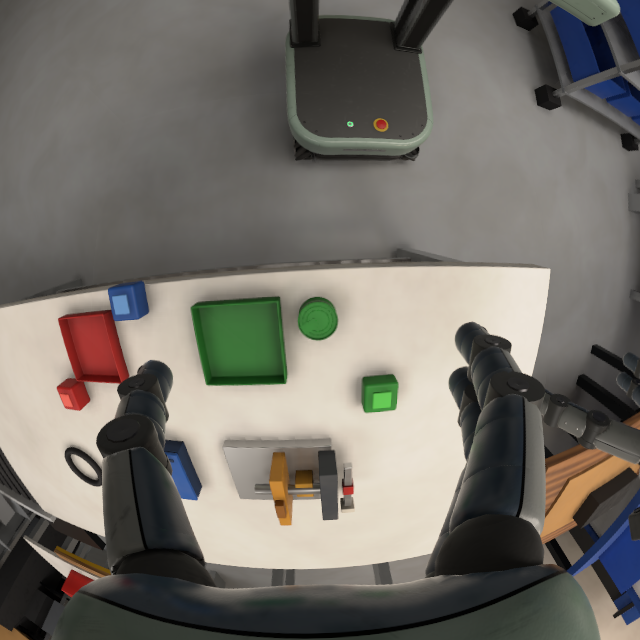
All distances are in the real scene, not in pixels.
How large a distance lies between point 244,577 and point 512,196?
144.75 inches

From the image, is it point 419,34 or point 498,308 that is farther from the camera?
point 419,34

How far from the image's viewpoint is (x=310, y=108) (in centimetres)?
73.7

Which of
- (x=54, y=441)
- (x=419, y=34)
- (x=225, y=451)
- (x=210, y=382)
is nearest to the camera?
(x=210, y=382)

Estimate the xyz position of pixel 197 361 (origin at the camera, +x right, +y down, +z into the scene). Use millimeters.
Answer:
(-201, 68, 445)

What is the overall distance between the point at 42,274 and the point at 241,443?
63.35 inches

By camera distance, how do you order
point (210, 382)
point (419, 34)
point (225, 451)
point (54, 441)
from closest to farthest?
point (210, 382) < point (225, 451) < point (54, 441) < point (419, 34)

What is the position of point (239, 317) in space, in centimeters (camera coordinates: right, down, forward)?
(-12.0, -0.4, 42.2)

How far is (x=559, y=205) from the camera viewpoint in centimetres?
107.1

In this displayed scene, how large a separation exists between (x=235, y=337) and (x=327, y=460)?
256 mm

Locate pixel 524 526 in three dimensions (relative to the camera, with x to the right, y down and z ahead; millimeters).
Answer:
(32, 32, 29)

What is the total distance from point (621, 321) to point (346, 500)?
7.585 feet

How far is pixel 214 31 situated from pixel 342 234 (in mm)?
1164

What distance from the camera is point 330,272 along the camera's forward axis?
40.9 centimetres

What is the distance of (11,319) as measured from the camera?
1.332 ft

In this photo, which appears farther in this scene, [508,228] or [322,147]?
[508,228]

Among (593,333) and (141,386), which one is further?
(593,333)

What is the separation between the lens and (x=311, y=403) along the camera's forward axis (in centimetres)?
47.5

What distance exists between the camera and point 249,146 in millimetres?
992

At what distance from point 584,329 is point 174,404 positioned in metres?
2.099

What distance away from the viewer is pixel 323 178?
1.045 m

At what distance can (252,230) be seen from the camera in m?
1.100

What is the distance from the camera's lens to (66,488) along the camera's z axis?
583 mm
